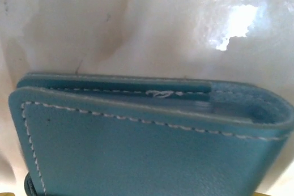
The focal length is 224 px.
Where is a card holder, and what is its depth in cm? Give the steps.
Location: (142, 172)
Opposite edges: (25, 161), (266, 170)
Apparent span = sqrt((266 - 25)**2 + (170 - 161)**2) = 241 px
True span ~ 6.6 cm
Depth = focal length * true span / apparent span = 224 * 6.6 / 241 = 6.1 cm
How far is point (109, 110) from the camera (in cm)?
5.2
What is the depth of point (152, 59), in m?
0.062
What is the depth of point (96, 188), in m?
0.068
